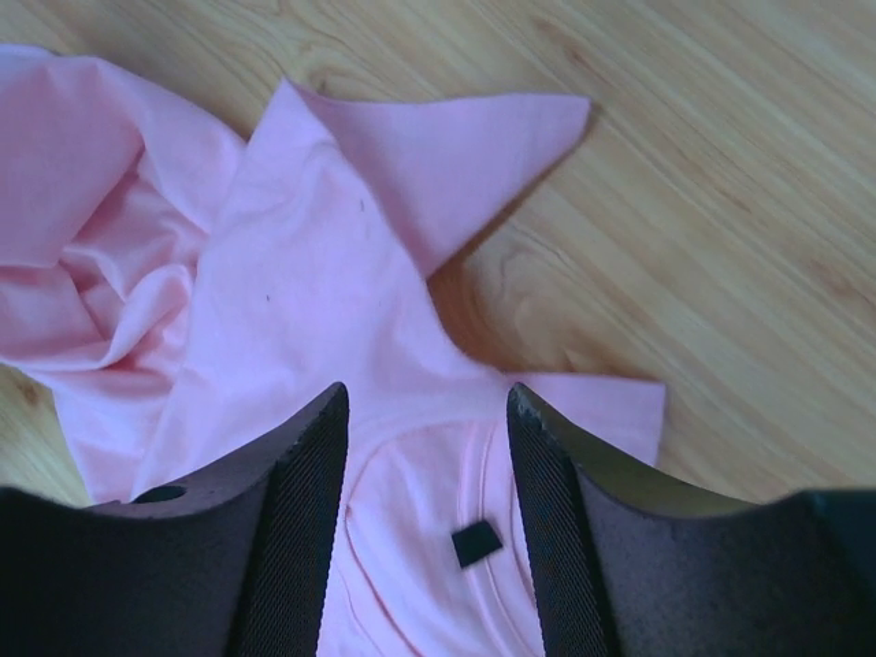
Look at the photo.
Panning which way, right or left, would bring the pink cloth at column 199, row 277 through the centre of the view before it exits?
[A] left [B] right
[A]
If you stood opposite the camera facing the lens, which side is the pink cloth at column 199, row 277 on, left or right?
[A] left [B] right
[B]
